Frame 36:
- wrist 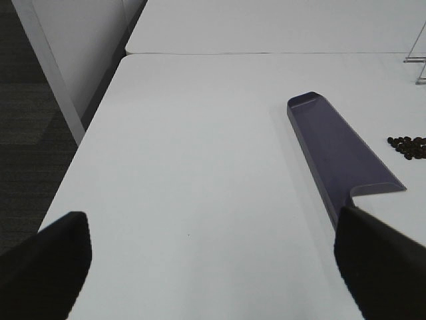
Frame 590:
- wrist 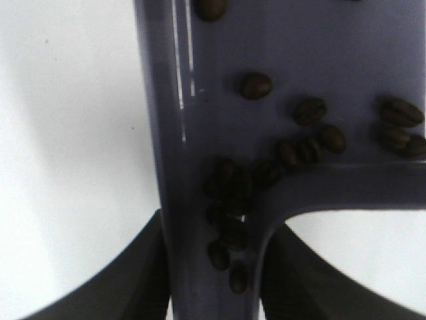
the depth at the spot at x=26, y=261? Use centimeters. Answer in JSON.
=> {"result_cm": 17.0}
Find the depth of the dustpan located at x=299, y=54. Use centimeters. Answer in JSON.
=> {"result_cm": 11.2}
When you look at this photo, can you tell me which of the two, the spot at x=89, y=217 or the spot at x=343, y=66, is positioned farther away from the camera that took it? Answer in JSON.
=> {"result": "spot at x=89, y=217"}
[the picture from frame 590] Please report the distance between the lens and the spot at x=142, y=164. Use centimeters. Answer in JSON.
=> {"result_cm": 14.5}
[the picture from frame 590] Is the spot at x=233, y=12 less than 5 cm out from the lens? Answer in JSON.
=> {"result": false}
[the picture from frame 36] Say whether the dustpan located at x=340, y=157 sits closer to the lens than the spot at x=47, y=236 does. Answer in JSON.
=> {"result": false}
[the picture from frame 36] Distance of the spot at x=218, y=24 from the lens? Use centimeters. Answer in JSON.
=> {"result_cm": 73.4}
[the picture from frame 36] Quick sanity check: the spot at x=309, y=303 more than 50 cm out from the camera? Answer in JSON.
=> {"result": false}
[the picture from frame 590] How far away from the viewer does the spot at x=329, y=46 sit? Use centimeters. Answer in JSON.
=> {"result_cm": 11.0}
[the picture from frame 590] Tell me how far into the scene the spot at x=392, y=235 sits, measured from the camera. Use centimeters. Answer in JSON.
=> {"result_cm": 16.6}
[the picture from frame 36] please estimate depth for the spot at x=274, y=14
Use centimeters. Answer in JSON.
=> {"result_cm": 75.7}
